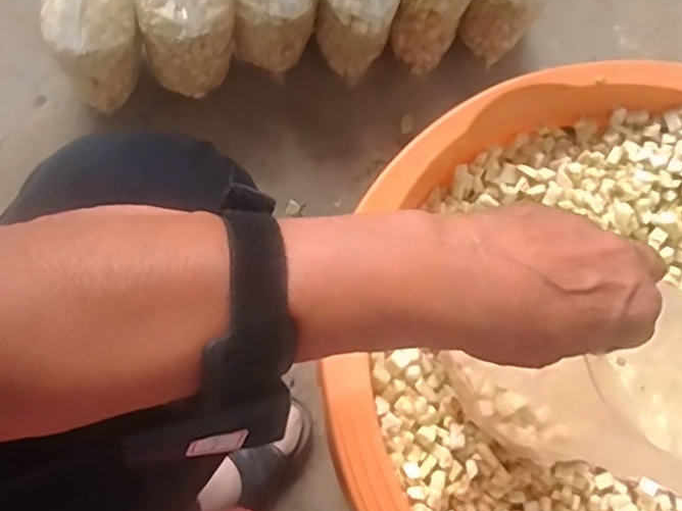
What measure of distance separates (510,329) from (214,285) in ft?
0.374

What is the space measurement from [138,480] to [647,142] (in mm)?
505

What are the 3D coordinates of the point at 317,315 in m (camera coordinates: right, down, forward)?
(-0.009, 0.021, 0.223)

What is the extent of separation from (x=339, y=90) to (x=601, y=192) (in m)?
0.319

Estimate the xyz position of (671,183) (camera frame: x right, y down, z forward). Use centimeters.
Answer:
(28.2, -6.4, 57.7)

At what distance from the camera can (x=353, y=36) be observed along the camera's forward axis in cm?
66.5

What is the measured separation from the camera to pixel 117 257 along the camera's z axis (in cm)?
21.1

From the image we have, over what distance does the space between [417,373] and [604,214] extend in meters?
0.209

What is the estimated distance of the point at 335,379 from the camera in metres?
0.459

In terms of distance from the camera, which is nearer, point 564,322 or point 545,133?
point 564,322

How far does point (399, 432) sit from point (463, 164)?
0.236 meters

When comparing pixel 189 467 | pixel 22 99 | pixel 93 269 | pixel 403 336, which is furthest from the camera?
pixel 22 99

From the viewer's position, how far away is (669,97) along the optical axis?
0.572 m

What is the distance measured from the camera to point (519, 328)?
0.253 metres

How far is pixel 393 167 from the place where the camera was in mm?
518

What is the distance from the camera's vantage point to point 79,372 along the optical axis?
20.5cm

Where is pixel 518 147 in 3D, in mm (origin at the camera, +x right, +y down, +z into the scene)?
(161, -101, 598)

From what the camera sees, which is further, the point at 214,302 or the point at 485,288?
the point at 485,288

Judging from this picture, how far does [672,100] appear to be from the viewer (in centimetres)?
57.3

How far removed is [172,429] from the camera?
0.807ft

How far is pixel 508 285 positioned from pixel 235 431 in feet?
0.401

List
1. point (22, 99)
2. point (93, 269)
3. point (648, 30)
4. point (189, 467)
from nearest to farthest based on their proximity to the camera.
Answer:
point (93, 269) < point (189, 467) < point (22, 99) < point (648, 30)

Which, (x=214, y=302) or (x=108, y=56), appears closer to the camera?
(x=214, y=302)
